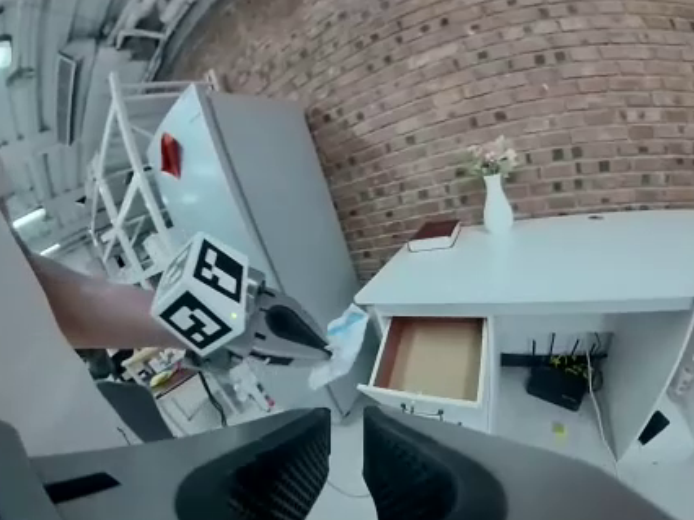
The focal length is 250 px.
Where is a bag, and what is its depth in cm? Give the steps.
Pixel: (346, 341)
Endpoints: (326, 384), (356, 307)
Span in the image = √((356 − 326)² + (384 − 307)²) = 83 px
Real span ≈ 10.5 cm
Distance = focal length × real span / span in the image = 250 × 10.5 / 83 = 31.6 cm
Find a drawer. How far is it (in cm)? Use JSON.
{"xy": [435, 354], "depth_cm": 75.6}
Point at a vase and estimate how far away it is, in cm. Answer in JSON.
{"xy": [494, 201], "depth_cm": 79.9}
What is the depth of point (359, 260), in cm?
142.3
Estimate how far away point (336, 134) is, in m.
1.132
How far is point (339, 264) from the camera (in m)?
1.280
